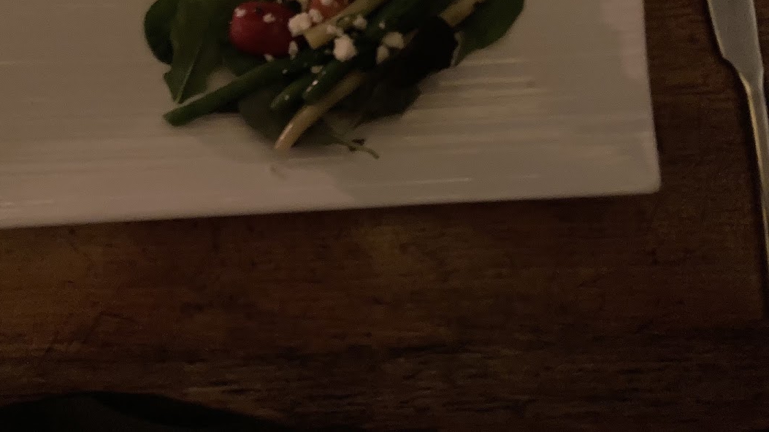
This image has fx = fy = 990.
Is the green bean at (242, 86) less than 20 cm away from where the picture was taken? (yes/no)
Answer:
No
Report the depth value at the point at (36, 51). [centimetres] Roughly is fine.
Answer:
40 cm.
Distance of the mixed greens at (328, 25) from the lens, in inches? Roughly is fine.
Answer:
It's 15 in away.
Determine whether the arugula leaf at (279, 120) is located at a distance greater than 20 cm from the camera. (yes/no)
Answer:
Yes
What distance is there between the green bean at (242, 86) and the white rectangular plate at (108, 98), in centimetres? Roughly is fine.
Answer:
Estimated: 5 cm.
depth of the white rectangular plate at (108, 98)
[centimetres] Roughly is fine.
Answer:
About 40 cm.
